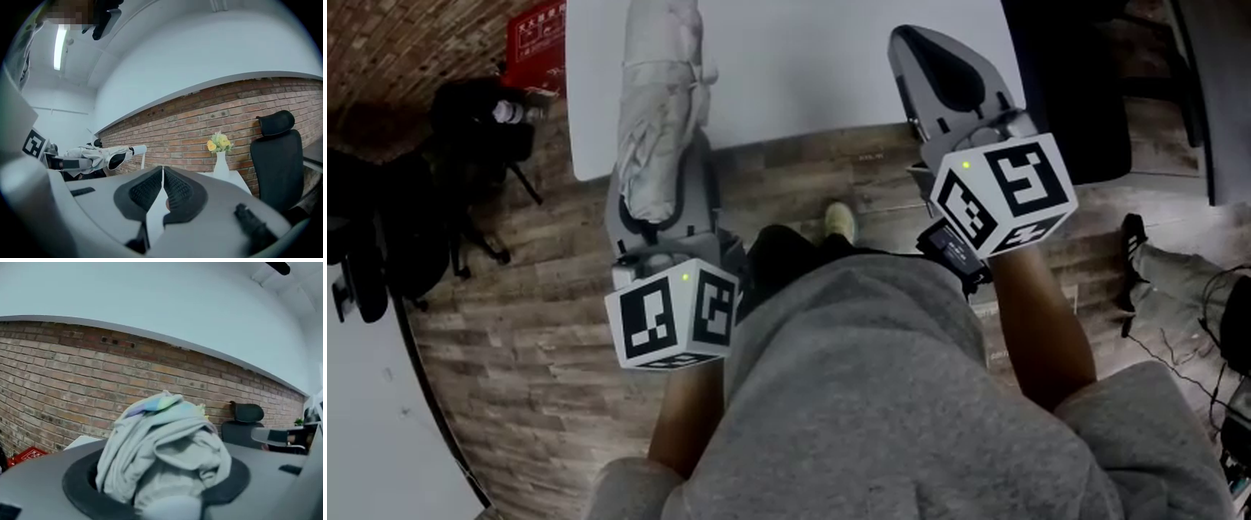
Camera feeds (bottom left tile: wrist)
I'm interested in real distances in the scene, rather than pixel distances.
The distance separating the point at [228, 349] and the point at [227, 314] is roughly 13 inches.
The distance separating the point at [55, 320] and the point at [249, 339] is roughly 60 inches.
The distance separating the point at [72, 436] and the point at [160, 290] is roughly 45 inches.
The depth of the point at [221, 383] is 35 inches.
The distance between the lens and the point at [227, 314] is 30 inches.
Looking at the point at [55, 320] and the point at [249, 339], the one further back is the point at [249, 339].
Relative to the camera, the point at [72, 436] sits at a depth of 25 inches.
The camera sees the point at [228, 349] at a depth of 29 inches.
